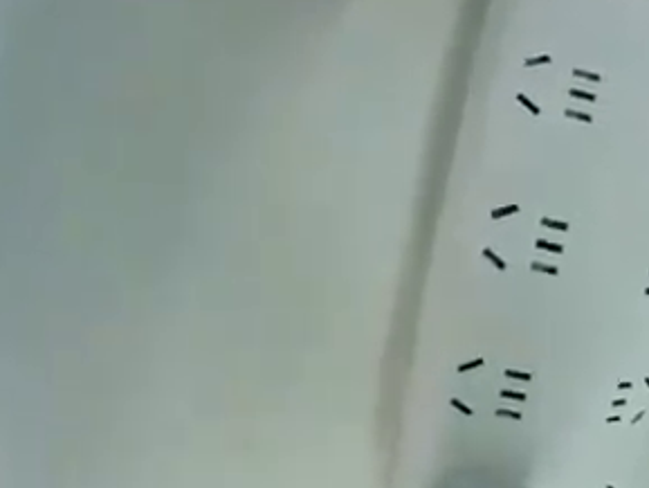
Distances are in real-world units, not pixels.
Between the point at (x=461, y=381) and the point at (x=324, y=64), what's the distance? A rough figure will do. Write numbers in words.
Four inches.

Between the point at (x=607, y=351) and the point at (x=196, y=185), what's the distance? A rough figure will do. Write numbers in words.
Five inches.

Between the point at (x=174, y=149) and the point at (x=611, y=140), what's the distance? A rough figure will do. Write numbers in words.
Five inches.

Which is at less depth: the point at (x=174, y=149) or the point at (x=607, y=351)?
The point at (x=607, y=351).

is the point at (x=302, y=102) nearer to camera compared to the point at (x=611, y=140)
No.

